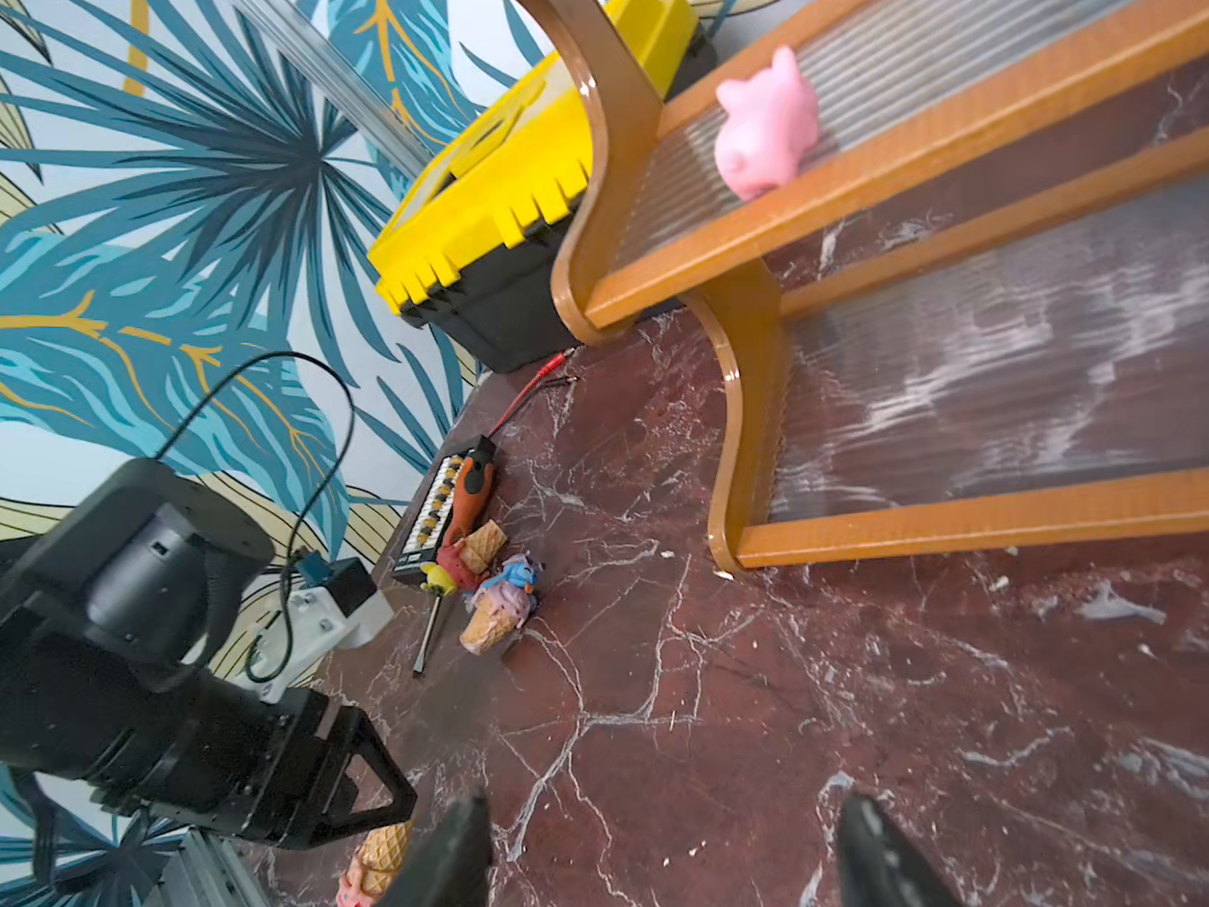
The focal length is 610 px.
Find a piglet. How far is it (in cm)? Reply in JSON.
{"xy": [772, 129], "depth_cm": 20.3}
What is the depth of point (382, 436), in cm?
76.3
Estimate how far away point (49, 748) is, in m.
0.25
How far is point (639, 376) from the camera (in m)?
0.52
